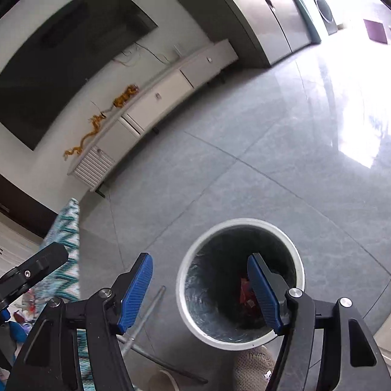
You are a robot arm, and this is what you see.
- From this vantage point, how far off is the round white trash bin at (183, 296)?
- around 341 mm
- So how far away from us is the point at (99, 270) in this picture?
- around 1036 mm
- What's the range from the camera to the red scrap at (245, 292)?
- around 404 mm
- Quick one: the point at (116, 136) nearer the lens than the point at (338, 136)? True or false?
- false
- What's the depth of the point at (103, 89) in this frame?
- around 1261 mm
